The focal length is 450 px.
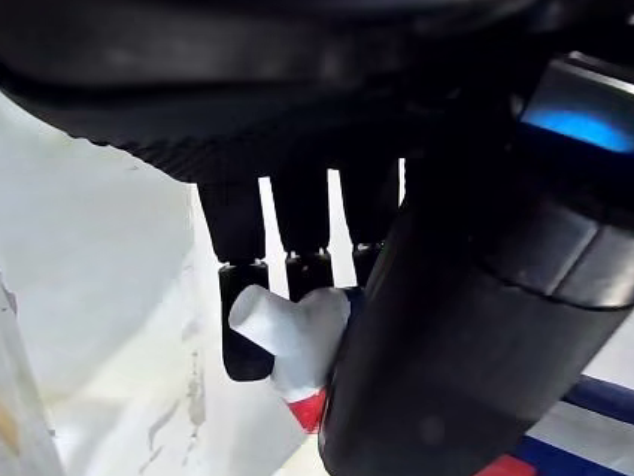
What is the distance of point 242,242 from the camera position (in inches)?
4.75

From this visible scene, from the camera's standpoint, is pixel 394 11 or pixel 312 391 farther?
pixel 312 391

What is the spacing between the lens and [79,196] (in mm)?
170

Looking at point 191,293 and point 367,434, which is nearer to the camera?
point 367,434

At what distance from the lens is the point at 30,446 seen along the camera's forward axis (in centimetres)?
20.5

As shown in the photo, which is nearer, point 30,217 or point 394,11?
point 394,11

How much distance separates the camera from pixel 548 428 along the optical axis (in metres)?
0.072

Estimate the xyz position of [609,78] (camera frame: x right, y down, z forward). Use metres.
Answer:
(0.028, -0.015, 0.044)

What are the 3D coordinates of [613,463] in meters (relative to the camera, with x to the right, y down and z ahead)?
(0.047, 0.036, 0.065)

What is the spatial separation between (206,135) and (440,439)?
5.8 cm

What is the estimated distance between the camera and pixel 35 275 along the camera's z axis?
16.4cm

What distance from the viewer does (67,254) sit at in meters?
0.171

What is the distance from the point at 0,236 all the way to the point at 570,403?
6.57 inches

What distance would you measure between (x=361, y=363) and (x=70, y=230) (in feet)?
0.466

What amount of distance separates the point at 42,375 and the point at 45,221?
59 mm

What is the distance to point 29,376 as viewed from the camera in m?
0.174

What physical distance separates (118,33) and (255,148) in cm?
2.8

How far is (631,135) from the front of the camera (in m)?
0.044

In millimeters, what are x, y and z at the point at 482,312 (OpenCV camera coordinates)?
(19, 9, 51)

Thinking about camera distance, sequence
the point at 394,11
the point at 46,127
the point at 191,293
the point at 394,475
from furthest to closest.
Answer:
1. the point at 191,293
2. the point at 46,127
3. the point at 394,475
4. the point at 394,11

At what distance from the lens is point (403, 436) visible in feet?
0.211

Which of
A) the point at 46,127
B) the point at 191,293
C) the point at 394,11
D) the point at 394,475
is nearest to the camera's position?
the point at 394,11

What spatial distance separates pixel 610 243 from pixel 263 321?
2.39 inches
